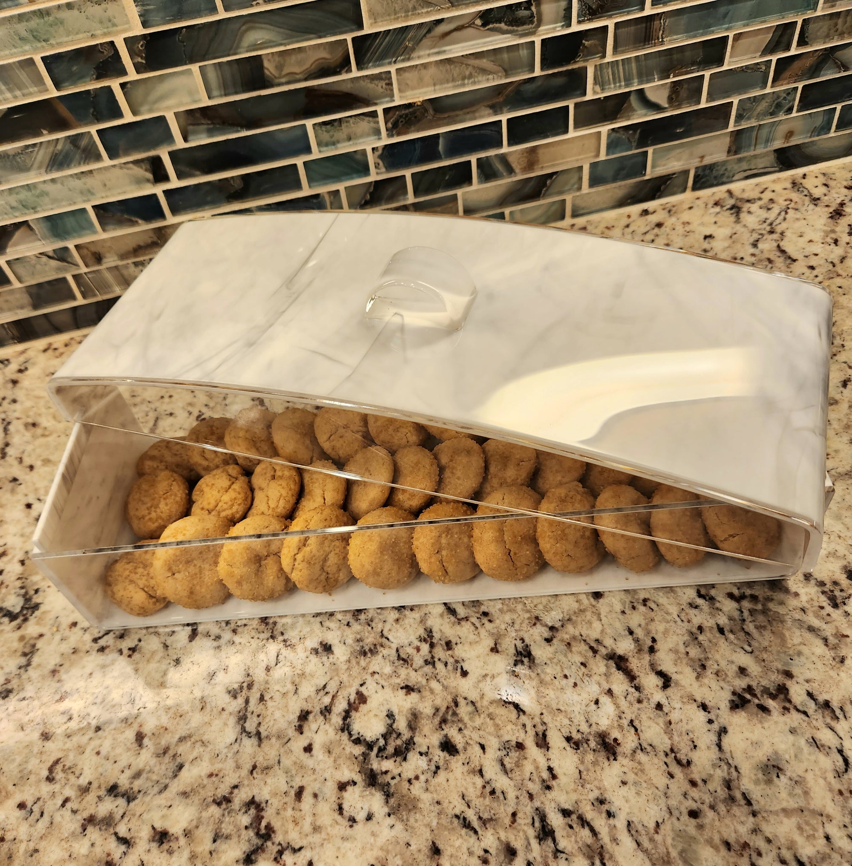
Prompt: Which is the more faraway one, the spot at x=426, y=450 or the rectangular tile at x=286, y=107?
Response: the rectangular tile at x=286, y=107

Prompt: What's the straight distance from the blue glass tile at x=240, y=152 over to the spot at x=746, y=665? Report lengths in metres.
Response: 0.452 m

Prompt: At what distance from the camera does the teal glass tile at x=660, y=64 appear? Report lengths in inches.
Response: 29.5 in

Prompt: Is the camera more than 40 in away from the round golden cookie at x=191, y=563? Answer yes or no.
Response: no

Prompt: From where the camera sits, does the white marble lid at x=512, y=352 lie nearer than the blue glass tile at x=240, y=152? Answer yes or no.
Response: yes

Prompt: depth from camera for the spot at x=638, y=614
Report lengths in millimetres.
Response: 617 mm

